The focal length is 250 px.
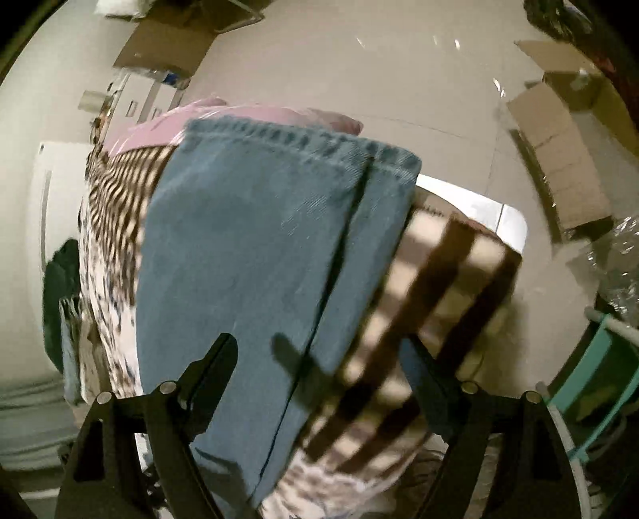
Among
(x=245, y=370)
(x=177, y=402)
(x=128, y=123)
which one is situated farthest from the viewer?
(x=128, y=123)

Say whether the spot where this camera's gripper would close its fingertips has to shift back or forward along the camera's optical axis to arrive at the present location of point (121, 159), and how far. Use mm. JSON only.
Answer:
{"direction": "forward", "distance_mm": 146}

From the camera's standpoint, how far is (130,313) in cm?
24.2

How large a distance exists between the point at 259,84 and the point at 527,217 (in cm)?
113.9

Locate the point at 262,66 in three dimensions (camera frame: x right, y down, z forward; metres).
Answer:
(-0.247, -0.952, 0.867)

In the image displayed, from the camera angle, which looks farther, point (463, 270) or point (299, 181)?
point (299, 181)

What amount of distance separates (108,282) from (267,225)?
1.134ft

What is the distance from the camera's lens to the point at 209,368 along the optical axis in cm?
8.1

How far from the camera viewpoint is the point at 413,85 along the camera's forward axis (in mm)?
574

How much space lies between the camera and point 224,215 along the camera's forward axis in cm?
14.2

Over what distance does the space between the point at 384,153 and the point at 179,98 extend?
1.83m

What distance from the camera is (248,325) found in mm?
138

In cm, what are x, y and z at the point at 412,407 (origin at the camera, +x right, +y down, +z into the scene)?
(4.4, 6.2, 9.6)

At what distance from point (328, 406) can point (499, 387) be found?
0.67 m

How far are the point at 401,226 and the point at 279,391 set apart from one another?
106 mm

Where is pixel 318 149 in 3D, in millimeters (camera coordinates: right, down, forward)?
(1, -58, 112)

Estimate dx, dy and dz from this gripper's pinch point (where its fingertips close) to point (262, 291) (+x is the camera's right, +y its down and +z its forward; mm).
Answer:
(-30, -25, 3)

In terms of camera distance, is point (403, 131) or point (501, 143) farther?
point (403, 131)

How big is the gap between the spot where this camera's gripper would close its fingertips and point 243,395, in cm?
6.8

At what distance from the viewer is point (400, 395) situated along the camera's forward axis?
0.10m

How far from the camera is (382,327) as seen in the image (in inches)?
4.10

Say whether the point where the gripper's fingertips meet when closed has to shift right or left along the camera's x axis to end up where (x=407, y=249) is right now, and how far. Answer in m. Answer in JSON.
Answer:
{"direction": "right", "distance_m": 0.036}

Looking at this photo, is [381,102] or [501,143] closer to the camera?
[501,143]

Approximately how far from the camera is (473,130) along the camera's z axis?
20.14 inches

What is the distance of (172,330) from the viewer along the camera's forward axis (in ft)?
0.56

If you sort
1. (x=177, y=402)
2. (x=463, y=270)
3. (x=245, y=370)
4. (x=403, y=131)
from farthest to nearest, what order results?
(x=403, y=131), (x=245, y=370), (x=463, y=270), (x=177, y=402)

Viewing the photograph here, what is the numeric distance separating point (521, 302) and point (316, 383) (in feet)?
2.08
